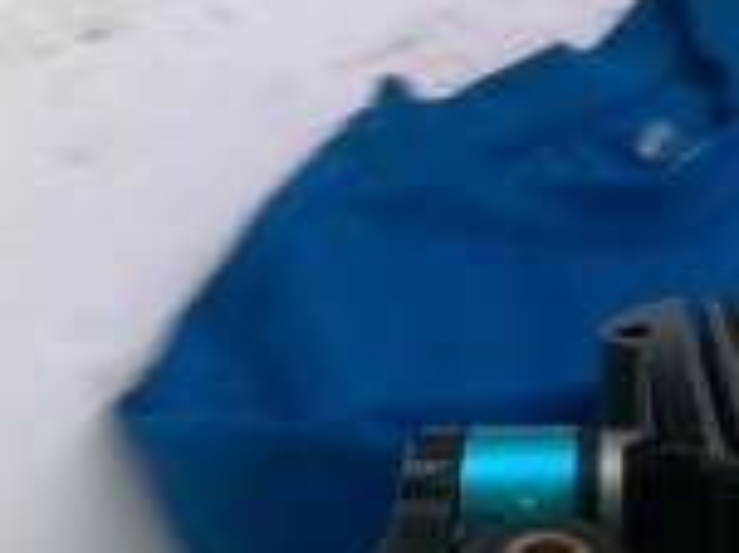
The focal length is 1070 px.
camera range to the surface at (418, 129)	250 mm
camera range to the surface at (207, 61)	274 mm
camera depth of the surface at (310, 168)	235 mm
the surface at (36, 134) z distance from camera	245 mm
the surface at (369, 207) observed depth	235 mm
camera distance difference the surface at (256, 530) vs the surface at (619, 374)	82 mm
